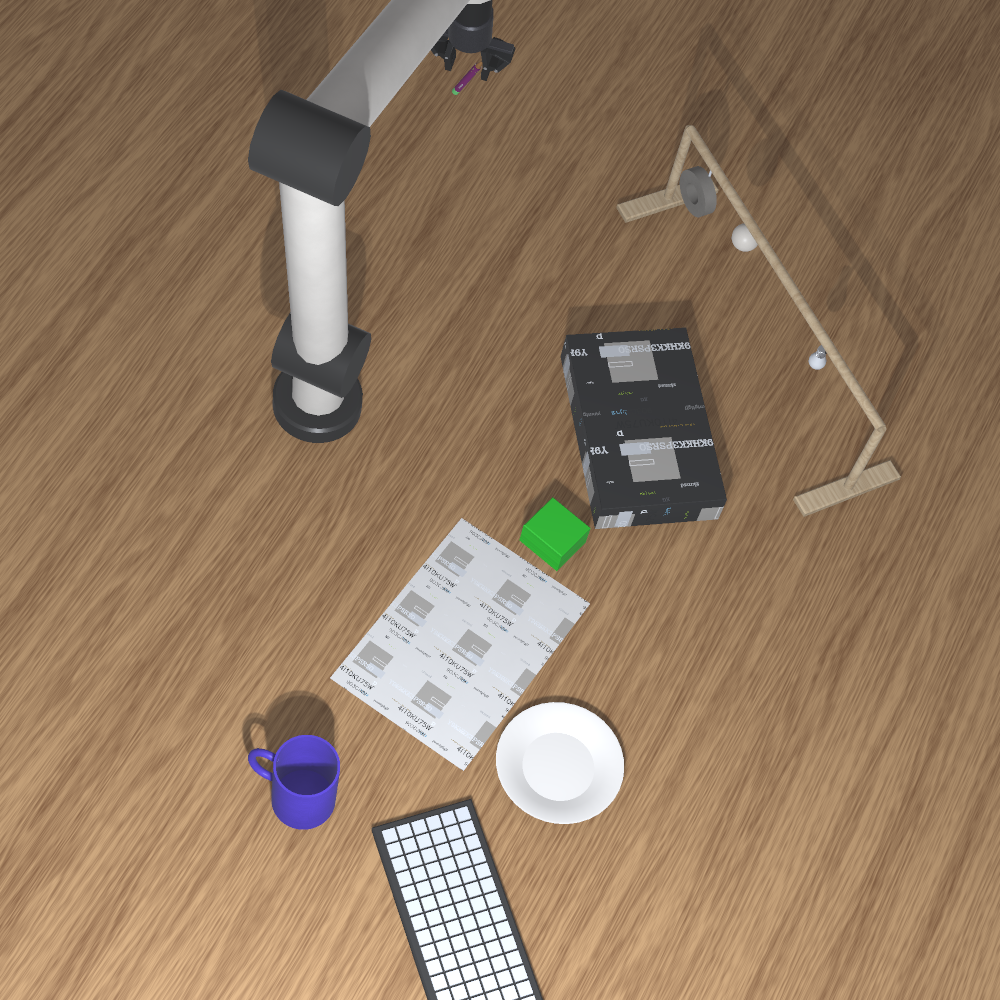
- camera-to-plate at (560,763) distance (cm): 249
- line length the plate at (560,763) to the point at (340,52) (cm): 120
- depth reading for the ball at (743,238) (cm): 275
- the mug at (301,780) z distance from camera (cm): 244
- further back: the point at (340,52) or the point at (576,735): point at (340,52)
